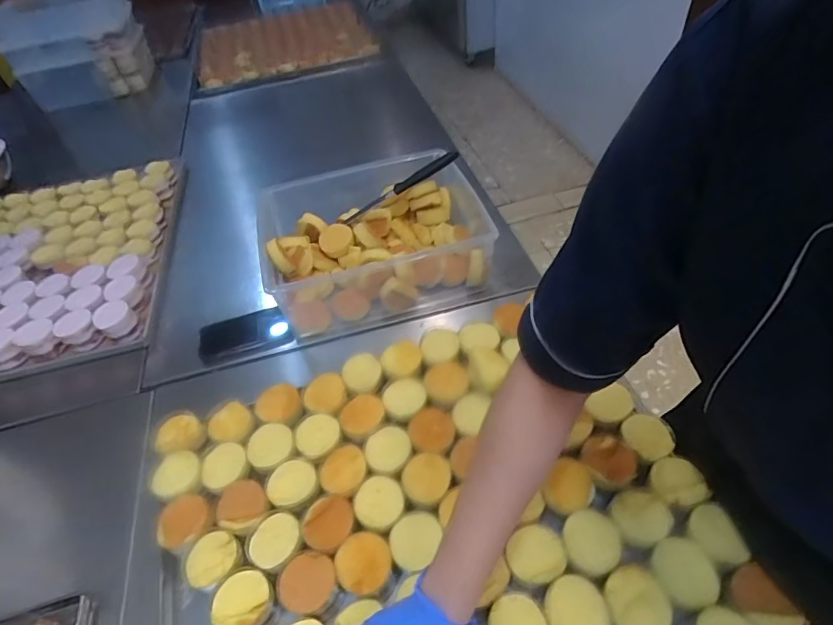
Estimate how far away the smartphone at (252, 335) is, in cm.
74.5
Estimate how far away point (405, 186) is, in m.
0.840
